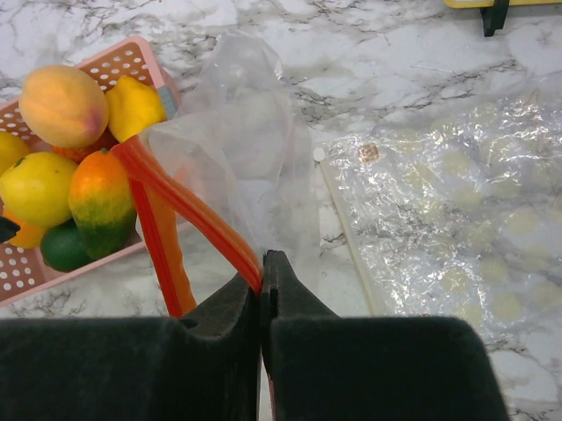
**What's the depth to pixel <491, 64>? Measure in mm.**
380 mm

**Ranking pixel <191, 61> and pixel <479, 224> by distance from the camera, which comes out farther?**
Pixel <191, 61>

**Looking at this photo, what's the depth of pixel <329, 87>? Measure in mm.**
409 mm

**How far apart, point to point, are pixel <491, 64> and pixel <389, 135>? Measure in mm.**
134 mm

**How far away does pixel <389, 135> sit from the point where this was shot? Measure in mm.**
396 mm

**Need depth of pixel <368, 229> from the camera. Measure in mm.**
398 mm

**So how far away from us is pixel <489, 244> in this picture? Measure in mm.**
376 mm

